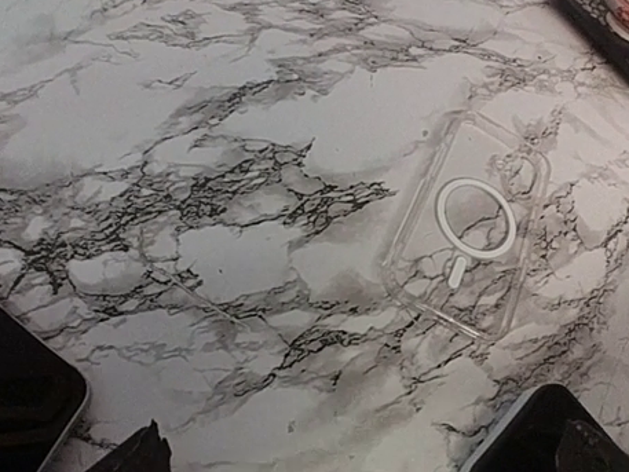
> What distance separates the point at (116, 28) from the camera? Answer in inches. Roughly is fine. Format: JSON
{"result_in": 11}
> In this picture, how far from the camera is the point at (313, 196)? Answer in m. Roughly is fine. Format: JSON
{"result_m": 0.26}
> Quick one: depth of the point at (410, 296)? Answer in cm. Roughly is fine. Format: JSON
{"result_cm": 24}
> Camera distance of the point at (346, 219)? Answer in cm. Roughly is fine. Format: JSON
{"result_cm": 25}
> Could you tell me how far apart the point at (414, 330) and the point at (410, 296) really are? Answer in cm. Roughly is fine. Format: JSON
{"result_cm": 2}
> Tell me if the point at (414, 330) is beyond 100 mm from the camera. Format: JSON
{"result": true}
